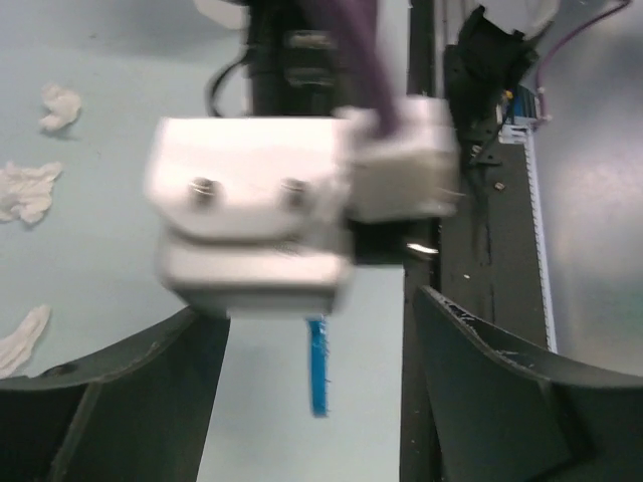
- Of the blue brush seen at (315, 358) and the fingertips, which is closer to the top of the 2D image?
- the fingertips
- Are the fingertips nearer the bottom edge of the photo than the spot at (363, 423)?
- no
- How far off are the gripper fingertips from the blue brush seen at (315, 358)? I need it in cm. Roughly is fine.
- 8cm
